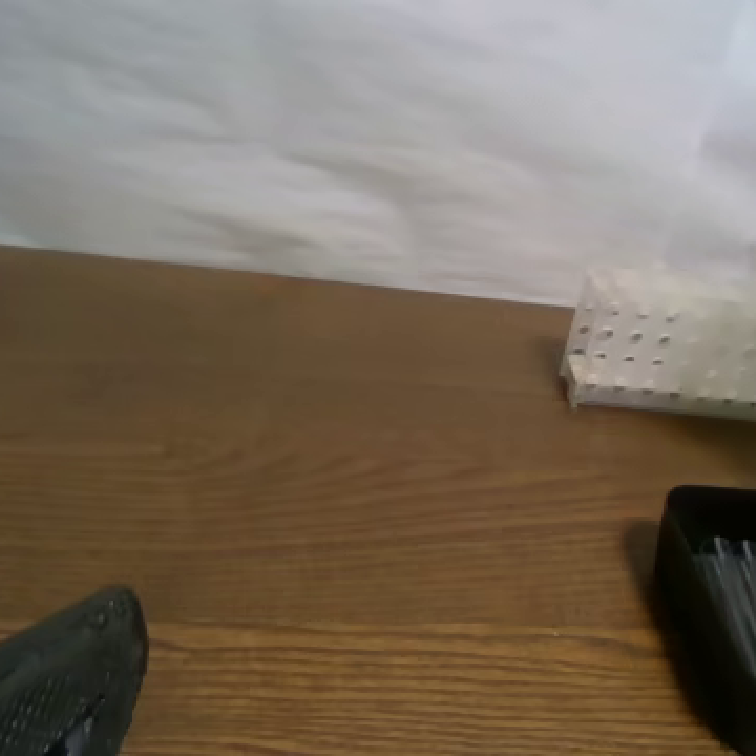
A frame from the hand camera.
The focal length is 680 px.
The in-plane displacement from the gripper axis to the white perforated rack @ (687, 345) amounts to 13.2 centimetres to the right and 12.4 centimetres down.
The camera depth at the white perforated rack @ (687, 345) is 49.1 centimetres.
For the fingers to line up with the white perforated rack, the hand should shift 13.2 centimetres to the right.
